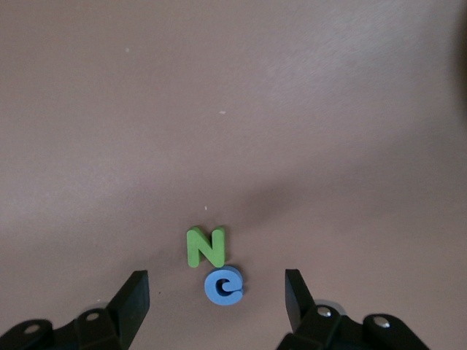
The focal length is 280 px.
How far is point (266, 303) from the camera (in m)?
0.24
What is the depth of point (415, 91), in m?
0.21
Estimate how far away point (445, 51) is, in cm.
20.4
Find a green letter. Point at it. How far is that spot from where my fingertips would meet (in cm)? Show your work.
Where the fingertips would meet: pixel (216, 278), depth ≈ 16.4 cm
Green letter: pixel (198, 244), depth ≈ 22.5 cm
Ahead = object depth − fingertip depth = 22.5 − 16.4 = 6.1 cm
Right of the fingertips ≈ -1.8 cm
Down from the fingertips ≈ -0.5 cm
Total distance = √(ahead² + right² + down²) = √(6.1² + (-1.8)² + (-0.5)²) = 6.4 cm
